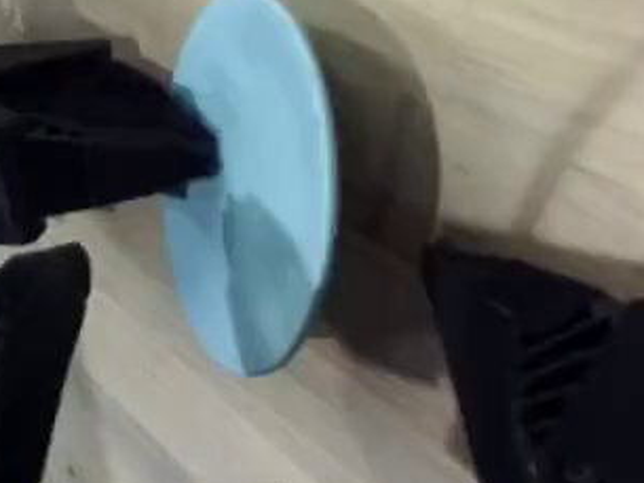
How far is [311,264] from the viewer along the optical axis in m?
0.202

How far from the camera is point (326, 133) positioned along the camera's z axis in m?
0.191

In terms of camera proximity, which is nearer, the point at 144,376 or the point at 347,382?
the point at 347,382

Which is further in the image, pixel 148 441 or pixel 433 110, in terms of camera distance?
pixel 148 441

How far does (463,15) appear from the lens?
20.1cm

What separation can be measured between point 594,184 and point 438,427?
0.281 ft

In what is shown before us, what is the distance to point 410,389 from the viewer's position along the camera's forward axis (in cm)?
23.5

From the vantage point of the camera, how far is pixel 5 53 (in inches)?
10.60

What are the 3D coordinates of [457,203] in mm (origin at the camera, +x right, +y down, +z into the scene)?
(36, -10, 213)

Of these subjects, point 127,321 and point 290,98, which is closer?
point 290,98

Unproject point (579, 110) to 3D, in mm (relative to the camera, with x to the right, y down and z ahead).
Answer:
(61, -31, 188)

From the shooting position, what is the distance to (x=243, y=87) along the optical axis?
230 mm

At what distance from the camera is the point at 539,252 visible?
0.201 m

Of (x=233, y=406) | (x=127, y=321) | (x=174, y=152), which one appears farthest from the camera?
(x=127, y=321)

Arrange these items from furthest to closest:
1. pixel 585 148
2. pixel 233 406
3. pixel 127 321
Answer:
pixel 127 321 > pixel 233 406 > pixel 585 148

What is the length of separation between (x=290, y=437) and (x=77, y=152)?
12.4 centimetres

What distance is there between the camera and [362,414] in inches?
9.82

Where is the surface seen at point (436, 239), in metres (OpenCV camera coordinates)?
(0.031, -0.001, 0.219)

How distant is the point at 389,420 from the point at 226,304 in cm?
6.2

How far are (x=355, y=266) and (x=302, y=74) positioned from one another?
6.7 centimetres

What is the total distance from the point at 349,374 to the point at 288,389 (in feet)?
0.094

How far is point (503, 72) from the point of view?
0.198m

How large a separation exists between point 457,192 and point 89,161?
105 millimetres
